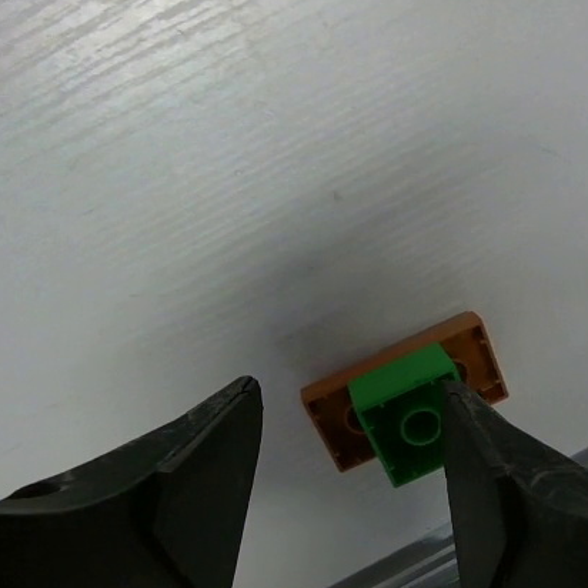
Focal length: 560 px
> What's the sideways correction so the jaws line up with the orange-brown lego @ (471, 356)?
Right by 40 mm
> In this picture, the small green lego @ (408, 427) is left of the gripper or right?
Right
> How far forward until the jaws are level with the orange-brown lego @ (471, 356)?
32 mm
